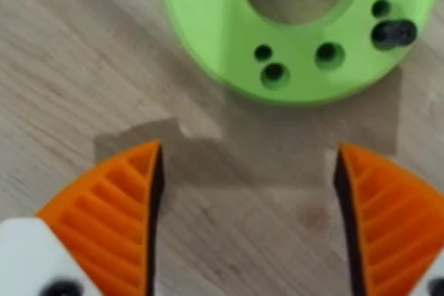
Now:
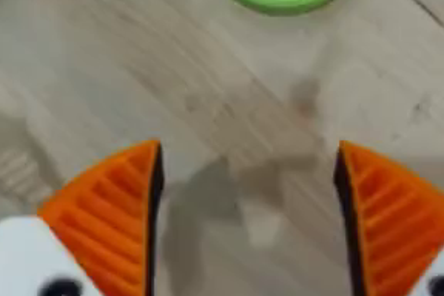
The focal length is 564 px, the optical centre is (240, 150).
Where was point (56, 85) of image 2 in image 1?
out of view
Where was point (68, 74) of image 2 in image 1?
out of view
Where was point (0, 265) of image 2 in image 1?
on the gripper
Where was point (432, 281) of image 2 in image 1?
on the gripper
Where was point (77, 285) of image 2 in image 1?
on the gripper
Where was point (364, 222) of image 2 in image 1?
on the gripper
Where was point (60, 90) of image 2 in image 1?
out of view
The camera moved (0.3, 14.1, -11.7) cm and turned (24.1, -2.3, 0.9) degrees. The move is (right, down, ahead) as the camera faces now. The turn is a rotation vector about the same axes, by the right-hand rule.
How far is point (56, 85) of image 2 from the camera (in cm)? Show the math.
Match in image 1: out of view, so can't triangulate
Depth by eye: about 32.1 cm
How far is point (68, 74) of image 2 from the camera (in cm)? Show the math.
Match in image 1: out of view, so can't triangulate
Depth by eye: about 32.1 cm
